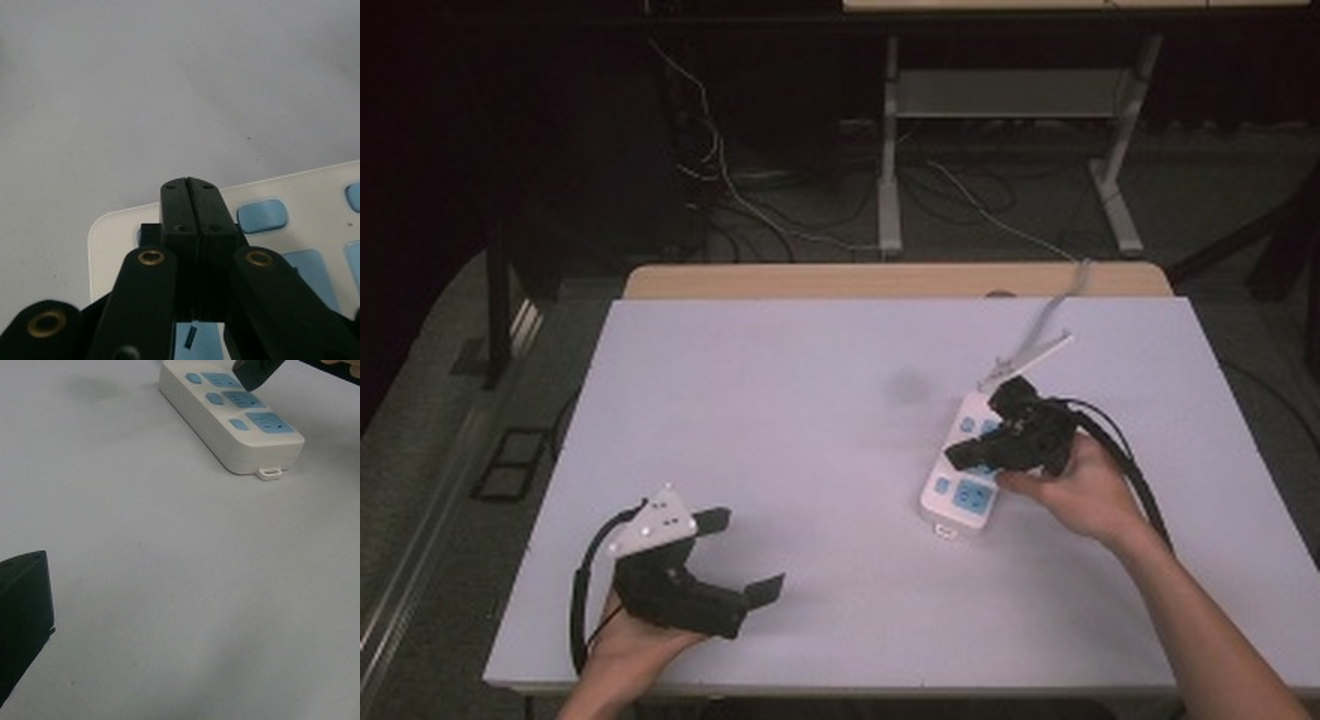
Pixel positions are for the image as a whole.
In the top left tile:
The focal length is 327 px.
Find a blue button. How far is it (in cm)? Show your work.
Pixel: (263, 216)
Edge pixels: (259, 202), (265, 231)
Apparent size = sqrt((265 - 259)^2 + (231 - 202)^2) = 30 px
Actual size: about 1.2 cm
Distance from the camera = focal length * actual size / apparent size = 327 * 1.2 / 30 = 13.1 cm
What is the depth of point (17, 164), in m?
0.21
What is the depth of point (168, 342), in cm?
4.9
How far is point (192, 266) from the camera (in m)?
0.08
